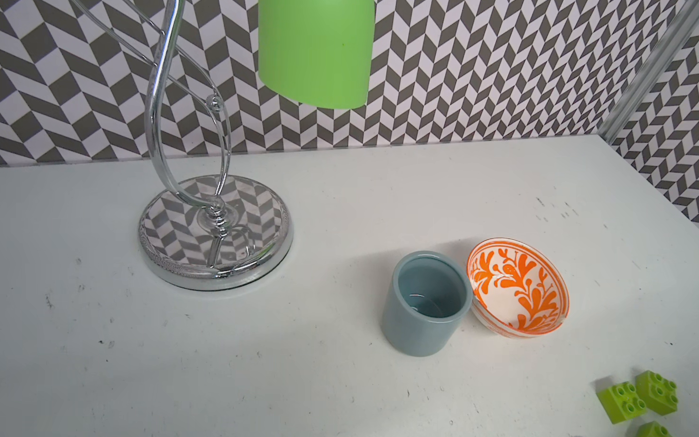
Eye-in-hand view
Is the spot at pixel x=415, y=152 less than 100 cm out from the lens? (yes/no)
yes
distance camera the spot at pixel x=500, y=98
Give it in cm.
57.8 cm
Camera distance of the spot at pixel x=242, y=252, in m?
0.347 m
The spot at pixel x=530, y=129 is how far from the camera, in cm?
64.7 cm
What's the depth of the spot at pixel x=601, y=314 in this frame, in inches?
14.0 in
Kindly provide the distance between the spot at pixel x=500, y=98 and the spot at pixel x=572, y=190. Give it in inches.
7.9 in
